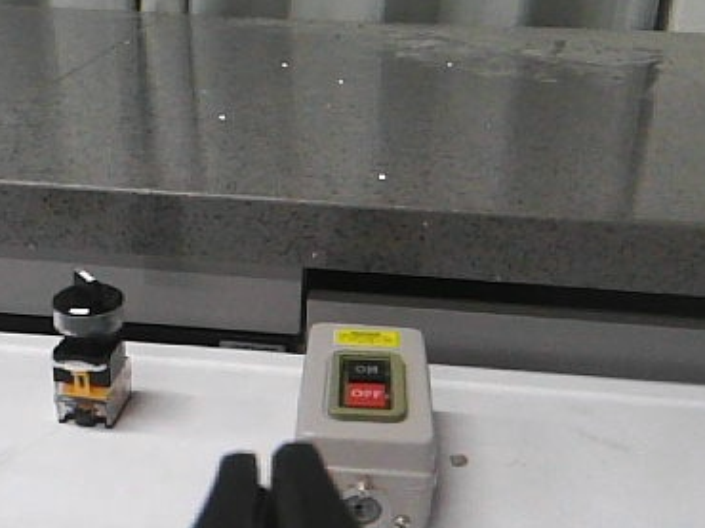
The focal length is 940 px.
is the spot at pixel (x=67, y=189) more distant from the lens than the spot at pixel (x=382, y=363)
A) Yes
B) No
A
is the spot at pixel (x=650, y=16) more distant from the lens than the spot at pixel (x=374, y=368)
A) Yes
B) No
A
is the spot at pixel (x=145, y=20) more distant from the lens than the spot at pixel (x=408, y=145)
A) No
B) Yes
B
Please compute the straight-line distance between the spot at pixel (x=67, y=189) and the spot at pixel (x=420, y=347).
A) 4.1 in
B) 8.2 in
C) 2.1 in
B
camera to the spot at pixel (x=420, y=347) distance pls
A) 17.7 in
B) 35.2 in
A
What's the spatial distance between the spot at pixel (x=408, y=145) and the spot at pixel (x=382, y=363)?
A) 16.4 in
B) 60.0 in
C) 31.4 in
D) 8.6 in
D
